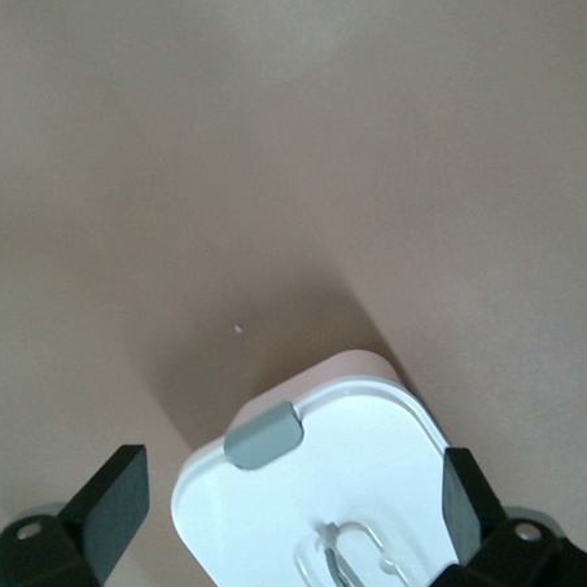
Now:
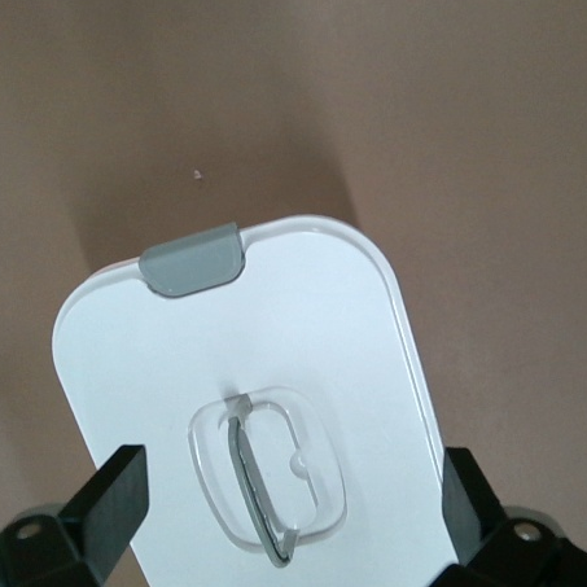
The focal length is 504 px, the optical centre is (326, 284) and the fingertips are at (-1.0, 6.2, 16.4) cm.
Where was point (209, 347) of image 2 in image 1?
[293, 496]
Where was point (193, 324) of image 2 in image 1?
[277, 483]
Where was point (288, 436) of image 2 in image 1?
[372, 545]
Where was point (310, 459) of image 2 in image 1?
[394, 557]
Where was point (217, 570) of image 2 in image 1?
out of view
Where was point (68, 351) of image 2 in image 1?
[190, 527]
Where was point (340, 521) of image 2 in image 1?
out of view
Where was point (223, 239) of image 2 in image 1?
[282, 419]
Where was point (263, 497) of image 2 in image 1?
out of view
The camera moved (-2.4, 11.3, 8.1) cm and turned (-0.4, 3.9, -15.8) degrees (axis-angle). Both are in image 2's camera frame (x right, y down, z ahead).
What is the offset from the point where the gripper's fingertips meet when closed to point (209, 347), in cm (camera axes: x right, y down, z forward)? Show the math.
Match in image 1: (293, 496)
Lens distortion: small
With the camera's turn undone = (293, 496) rotated by (0.4, -3.9, 15.8) degrees = (202, 472)
Shift in y = 472 - 347 = 125 px
Pixels from centre = 472 - 284 = 188 px
Depth = (focal length * move down - pixels from centre * move ahead) / shift = (504 * 11.3 - 188 * 8.1) / 125 = (5695.2 - 1522.8) / 125 = 4172.4 / 125 = 33.4 cm
Right of the camera = (x - centre x) * depth / focal length = (209 - 326) * 33.4 / 504 = -7.8 cm
Down from the camera = (y - centre y) * depth / focal length = (347 - 284) * 33.4 / 504 = 4.2 cm
Offset = (right, down, depth) - fingertips = (-7.8, 4.2, 33.4) - (-1.0, 6.2, 16.4) = (-6.8, -2.0, 17.0) cm
Would the fingertips close on that exact spot? no
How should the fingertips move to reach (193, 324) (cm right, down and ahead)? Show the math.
Match in image 1: (277, 483)
Lens distortion: small
With the camera's turn undone = (277, 483) rotated by (0.4, -3.9, 15.8) degrees = (190, 456)
Shift in y = 456 - 324 = 132 px
Pixels from centre = 456 - 284 = 172 px
Depth = (focal length * move down - pixels from centre * move ahead) / shift = (504 * 11.3 - 172 * 8.1) / 132 = (5695.2 - 1393.2) / 132 = 4302 / 132 = 32.6 cm
Right of the camera = (x - centre x) * depth / focal length = (193 - 326) * 32.6 / 504 = -8.6 cm
Down from the camera = (y - centre y) * depth / focal length = (324 - 284) * 32.6 / 504 = 2.6 cm
Offset = (right, down, depth) - fingertips = (-8.6, 2.6, 32.6) - (-1.0, 6.2, 16.4) = (-7.6, -3.6, 16.2) cm
Would the fingertips close on that exact spot? no
